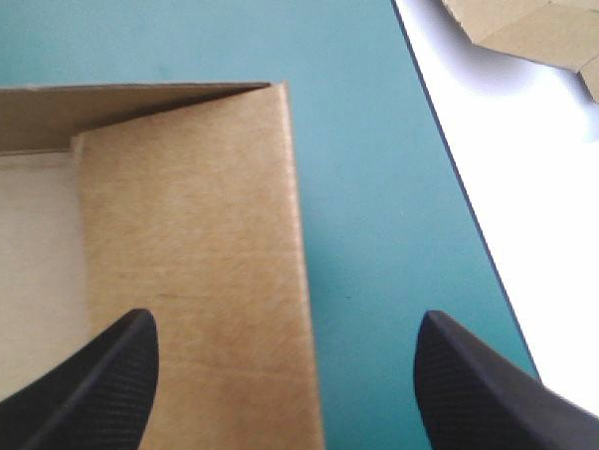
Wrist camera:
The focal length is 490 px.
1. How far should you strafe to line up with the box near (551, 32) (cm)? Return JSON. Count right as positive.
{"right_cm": 17.0}
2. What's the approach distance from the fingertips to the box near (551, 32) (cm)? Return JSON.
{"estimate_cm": 23.3}
